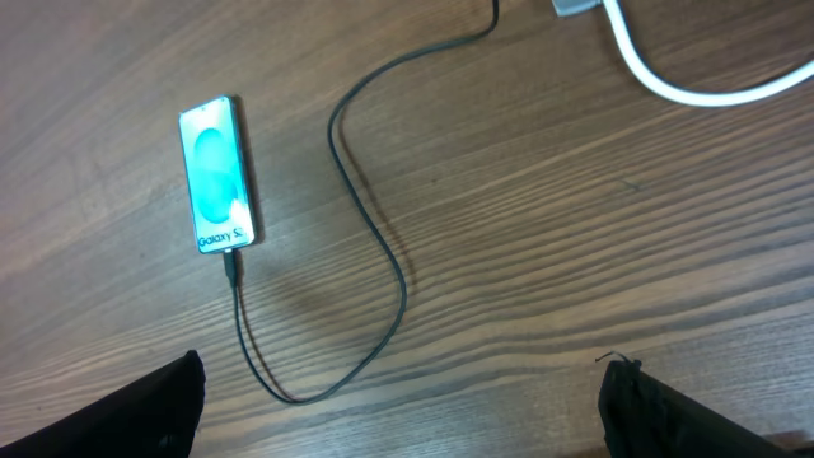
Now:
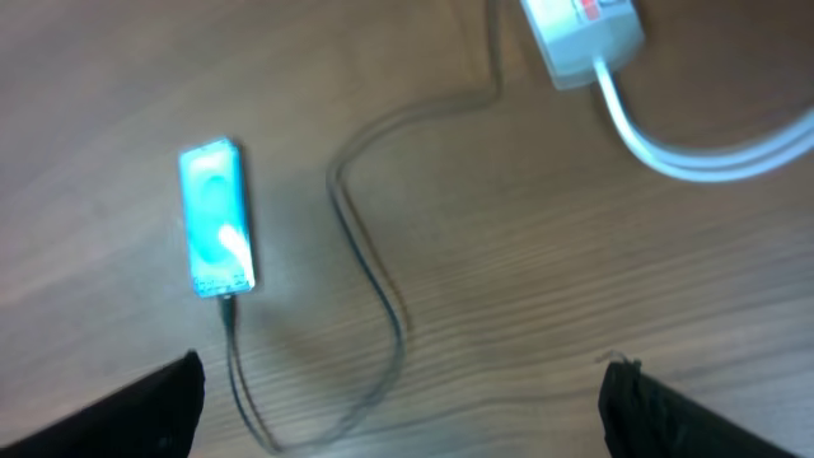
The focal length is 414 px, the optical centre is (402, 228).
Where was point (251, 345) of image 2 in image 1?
[255, 297]
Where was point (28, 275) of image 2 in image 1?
[35, 240]
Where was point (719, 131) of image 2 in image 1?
[732, 50]
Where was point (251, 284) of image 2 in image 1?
[250, 236]
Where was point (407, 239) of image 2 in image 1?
[406, 183]
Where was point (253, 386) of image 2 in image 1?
[260, 336]
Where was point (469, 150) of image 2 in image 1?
[467, 87]
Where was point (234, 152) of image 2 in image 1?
[229, 105]
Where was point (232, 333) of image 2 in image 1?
[235, 286]
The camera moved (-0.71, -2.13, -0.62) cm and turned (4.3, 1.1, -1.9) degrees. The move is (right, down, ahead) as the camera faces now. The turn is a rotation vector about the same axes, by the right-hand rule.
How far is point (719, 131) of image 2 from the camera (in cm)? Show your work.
Same point in image 1: (732, 50)
Lens distortion: small
With the camera's turn undone = (732, 50) rotated by (-4.3, -1.1, 1.9) degrees = (715, 98)
Shift in y = 98 - 131 = -33 px
Pixels from centre = 98 - 228 = -130 px
Depth = (focal length * move down - pixels from centre * move ahead) / shift = (414 * (-2.13) - (-130) * (-0.62)) / (-33) = (-881.82 - 80.6) / (-33) = -962.42 / (-33) = 29.2 cm
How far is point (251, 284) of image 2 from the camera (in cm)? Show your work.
Same point in image 1: (250, 236)
Lens distortion: small
With the camera's turn undone = (250, 236) rotated by (-4.3, -1.1, 1.9) degrees = (240, 262)
Shift in y = 262 - 284 = -22 px
Pixels from centre = 262 - 228 = 34 px
Depth = (focal length * move down - pixels from centre * move ahead) / shift = (414 * (-2.13) - 34 * (-0.62)) / (-22) = (-881.82 - (-21.08)) / (-22) = -860.74 / (-22) = 39.1 cm
